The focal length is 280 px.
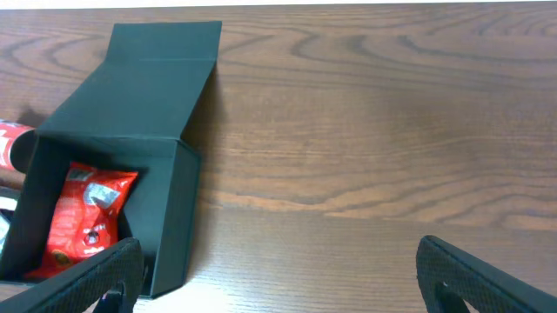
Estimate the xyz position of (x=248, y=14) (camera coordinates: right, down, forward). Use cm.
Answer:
(-4.7, -24.3, 48.5)

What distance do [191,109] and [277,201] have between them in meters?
0.171

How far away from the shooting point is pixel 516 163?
37.3cm

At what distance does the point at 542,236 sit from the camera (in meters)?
0.347

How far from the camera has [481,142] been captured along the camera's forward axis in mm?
386

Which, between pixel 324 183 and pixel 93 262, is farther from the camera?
pixel 324 183

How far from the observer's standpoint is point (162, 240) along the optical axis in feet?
1.036

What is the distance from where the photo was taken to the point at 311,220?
0.380 meters

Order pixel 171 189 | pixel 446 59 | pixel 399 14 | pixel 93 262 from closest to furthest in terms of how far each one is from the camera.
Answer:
pixel 93 262 < pixel 171 189 < pixel 446 59 < pixel 399 14

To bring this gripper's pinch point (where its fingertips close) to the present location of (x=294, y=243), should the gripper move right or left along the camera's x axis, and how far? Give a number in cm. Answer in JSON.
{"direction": "right", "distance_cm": 2.5}

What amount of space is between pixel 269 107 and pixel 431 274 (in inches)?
14.55

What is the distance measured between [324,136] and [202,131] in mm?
184

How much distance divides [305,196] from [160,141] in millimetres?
201

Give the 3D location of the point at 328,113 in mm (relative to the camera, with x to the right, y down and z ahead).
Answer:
(78, -62, 419)

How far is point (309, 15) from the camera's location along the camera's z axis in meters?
0.471

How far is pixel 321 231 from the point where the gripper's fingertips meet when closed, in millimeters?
294

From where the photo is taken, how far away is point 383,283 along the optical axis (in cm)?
35.0

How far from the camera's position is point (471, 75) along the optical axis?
0.414 m

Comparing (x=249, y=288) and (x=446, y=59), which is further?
(x=446, y=59)

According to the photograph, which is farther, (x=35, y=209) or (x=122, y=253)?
(x=35, y=209)

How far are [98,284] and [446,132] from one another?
433 mm

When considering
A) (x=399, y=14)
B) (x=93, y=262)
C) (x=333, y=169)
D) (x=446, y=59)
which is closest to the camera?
(x=93, y=262)

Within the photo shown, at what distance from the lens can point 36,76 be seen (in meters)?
0.495

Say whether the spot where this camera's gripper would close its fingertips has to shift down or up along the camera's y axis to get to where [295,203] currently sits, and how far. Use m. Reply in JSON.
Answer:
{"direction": "down", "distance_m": 0.031}

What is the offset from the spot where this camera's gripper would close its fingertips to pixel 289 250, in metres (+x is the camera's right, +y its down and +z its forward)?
(0.018, 0.091, 0.277)

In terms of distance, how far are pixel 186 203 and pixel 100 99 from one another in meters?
0.199

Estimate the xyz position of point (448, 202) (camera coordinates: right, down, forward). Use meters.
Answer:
(0.227, 0.062, 0.368)
